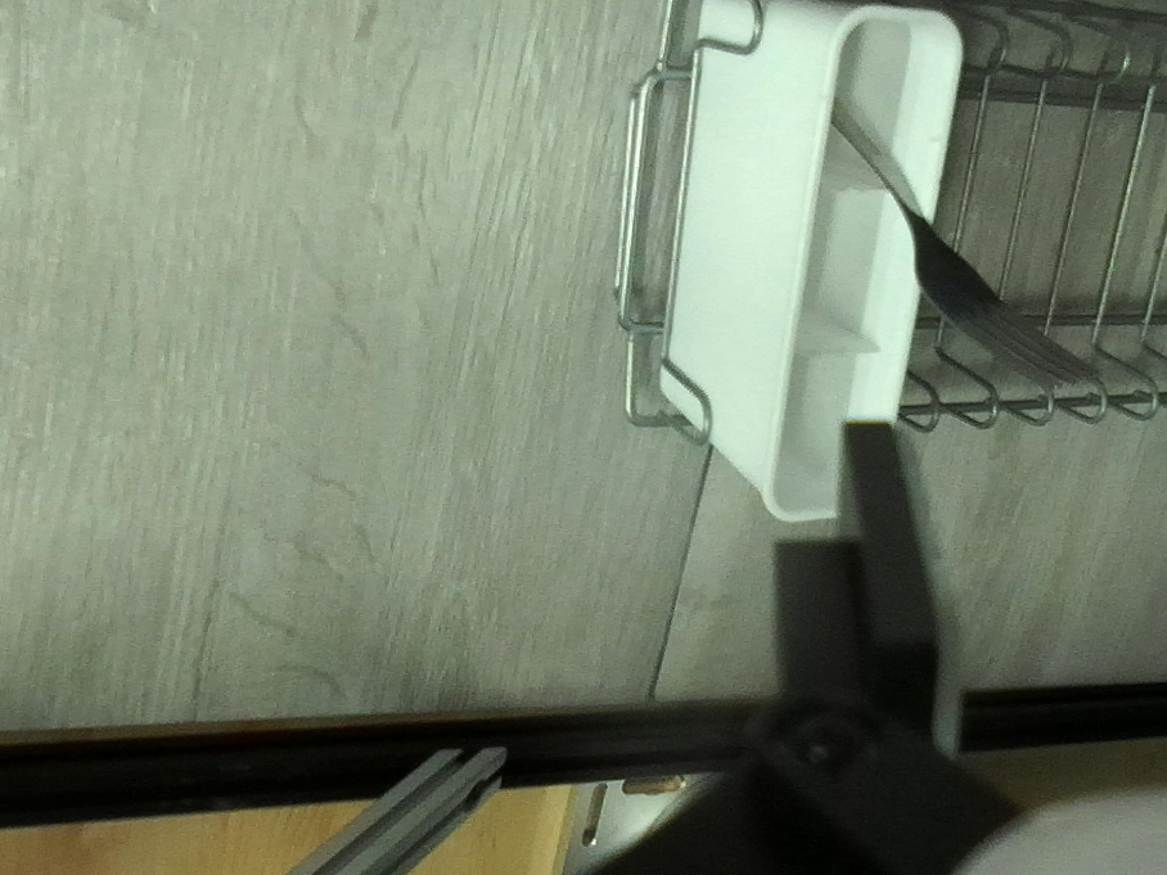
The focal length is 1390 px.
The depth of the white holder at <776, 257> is 40.9 centimetres.
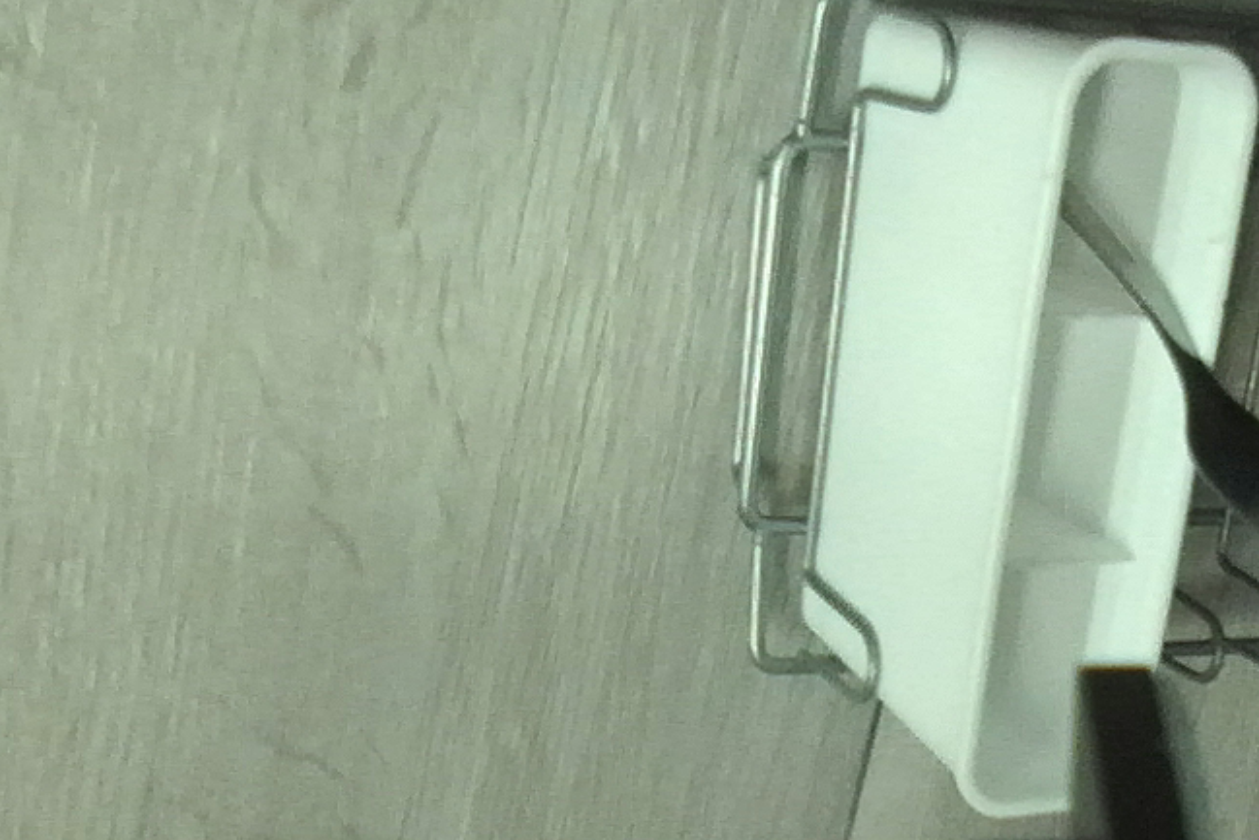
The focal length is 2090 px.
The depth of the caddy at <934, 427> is 42.9 centimetres.
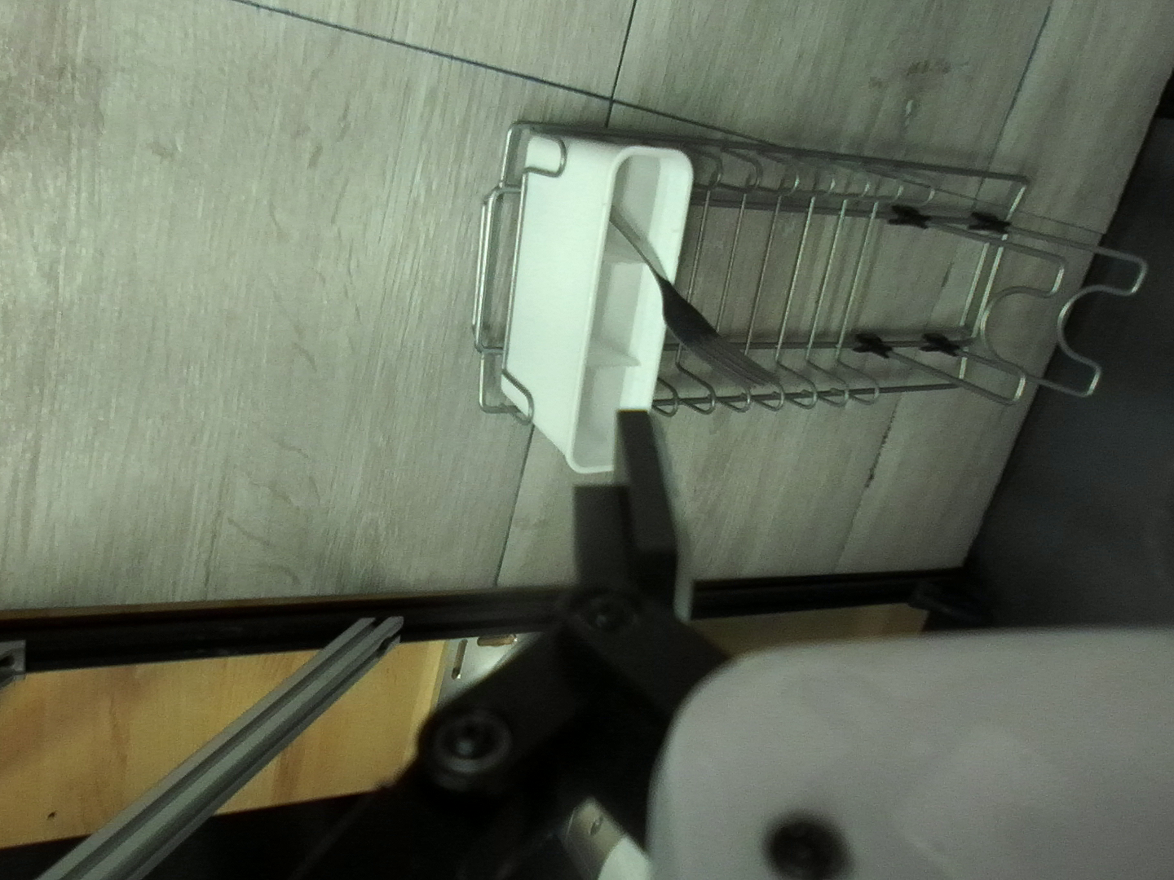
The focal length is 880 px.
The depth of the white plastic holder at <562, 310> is 42.3 centimetres.
